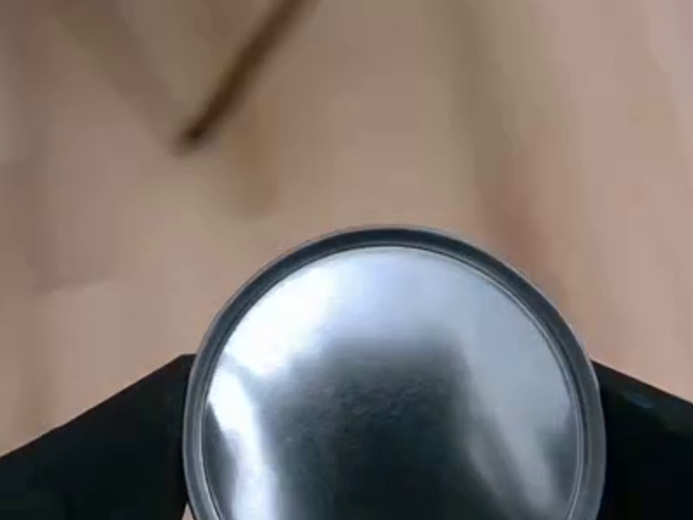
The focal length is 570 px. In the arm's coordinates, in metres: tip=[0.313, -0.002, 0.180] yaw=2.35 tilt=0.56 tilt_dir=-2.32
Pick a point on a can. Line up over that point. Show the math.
Can: at (394, 443)
Spot straight below the gripper: (383, 375)
Error right in the image ≈ 0.000 m
Error up in the image ≈ -0.011 m
Image right, in the arm's axes = (cos(yaw), sin(yaw)) = (cos(2.35), sin(2.35)) = (-0.703, 0.711)
Image up, in the arm's axes = (-sin(yaw), cos(yaw)) = (-0.711, -0.703)
Move = error right · image right + error up · image up = 0.000 · (-0.703, 0.711) + (-0.011) · (-0.711, -0.703) = (0.008, 0.008) m
Goal = tip + move = (0.313, -0.002) + (0.008, 0.008) = (0.321, 0.006) m
Distance to move = √(0.008² + 0.008²) = 0.011 m
Already lined up (within 0.02 m)? 0.011 < 0.02, so yes
